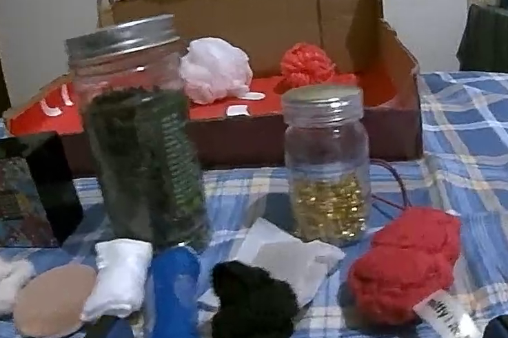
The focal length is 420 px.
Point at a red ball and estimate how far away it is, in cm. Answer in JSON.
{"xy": [307, 66], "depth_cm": 45.2}
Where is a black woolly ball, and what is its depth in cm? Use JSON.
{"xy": [254, 316], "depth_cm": 14.7}
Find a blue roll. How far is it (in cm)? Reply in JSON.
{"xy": [171, 312], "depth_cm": 16.8}
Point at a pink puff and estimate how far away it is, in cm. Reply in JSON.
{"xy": [216, 68], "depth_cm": 43.0}
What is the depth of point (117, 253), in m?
0.196
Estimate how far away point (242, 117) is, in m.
0.286
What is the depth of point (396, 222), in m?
0.189
